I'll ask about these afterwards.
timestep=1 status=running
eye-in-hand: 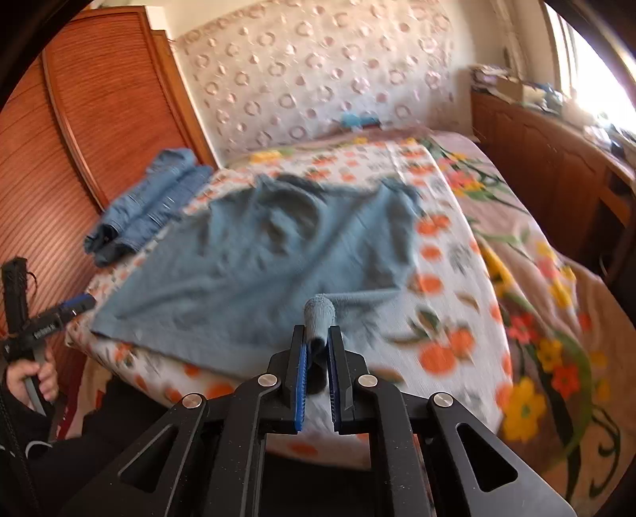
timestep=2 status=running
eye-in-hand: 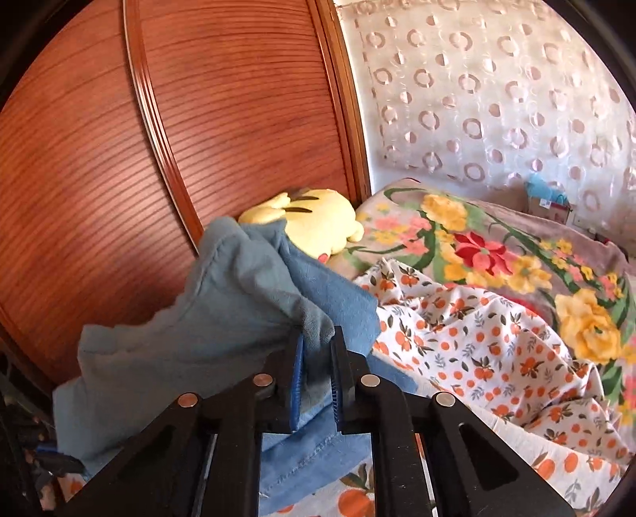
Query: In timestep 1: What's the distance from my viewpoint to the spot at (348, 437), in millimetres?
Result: 122 millimeters
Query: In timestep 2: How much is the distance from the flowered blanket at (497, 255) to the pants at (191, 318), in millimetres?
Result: 790 millimeters
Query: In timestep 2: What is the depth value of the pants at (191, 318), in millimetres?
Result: 141 millimeters
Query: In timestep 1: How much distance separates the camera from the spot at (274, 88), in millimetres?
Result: 1618 millimeters
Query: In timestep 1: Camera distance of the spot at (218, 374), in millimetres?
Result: 172 millimeters
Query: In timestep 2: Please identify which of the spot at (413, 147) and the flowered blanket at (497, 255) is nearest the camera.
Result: The flowered blanket at (497, 255)
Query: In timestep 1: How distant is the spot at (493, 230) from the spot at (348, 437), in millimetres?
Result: 663 millimeters
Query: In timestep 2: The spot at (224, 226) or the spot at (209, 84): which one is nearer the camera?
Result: The spot at (224, 226)
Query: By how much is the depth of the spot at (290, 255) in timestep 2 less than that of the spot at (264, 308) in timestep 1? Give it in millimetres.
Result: 47 millimeters
